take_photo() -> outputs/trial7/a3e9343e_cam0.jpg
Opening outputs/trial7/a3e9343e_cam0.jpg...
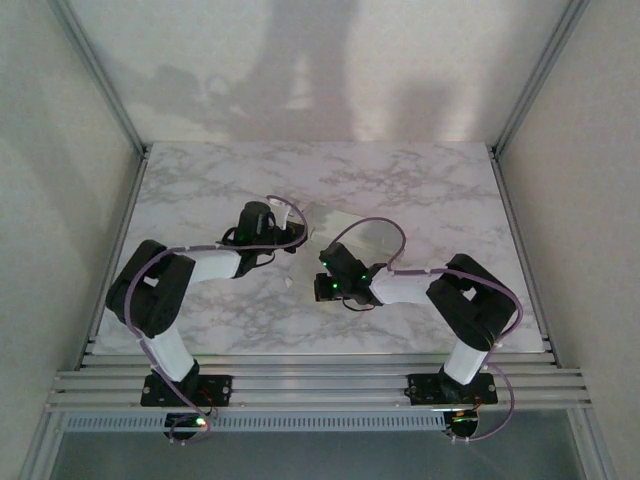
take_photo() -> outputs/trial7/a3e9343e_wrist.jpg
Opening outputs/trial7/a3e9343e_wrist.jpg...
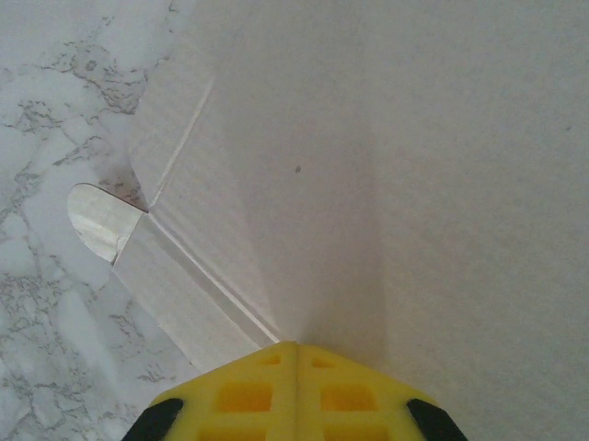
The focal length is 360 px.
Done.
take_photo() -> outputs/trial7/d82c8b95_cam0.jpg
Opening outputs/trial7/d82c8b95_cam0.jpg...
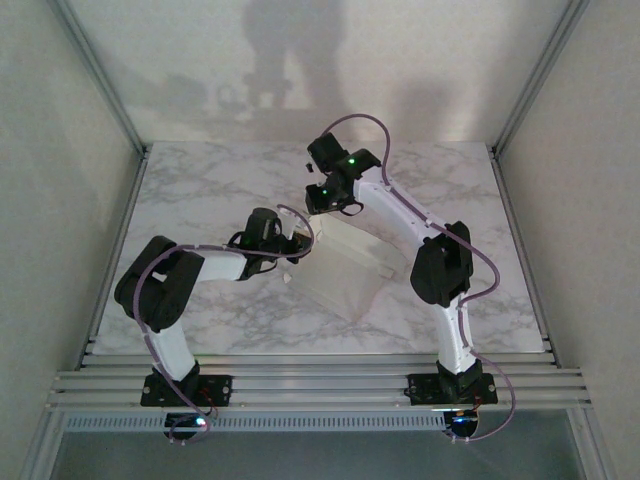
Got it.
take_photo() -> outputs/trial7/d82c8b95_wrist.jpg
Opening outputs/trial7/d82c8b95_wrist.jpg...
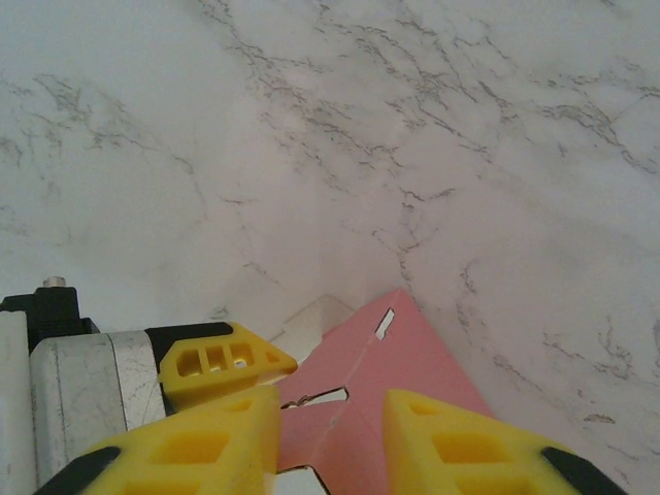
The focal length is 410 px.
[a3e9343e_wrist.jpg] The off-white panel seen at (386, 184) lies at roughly 3.4 in from the camera.
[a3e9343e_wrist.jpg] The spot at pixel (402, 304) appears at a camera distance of 3.3 in.
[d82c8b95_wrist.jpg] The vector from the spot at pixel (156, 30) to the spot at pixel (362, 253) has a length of 7.6 in.
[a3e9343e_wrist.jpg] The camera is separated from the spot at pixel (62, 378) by 5.6 in.
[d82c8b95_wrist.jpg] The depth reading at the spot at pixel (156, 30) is 10.1 in.
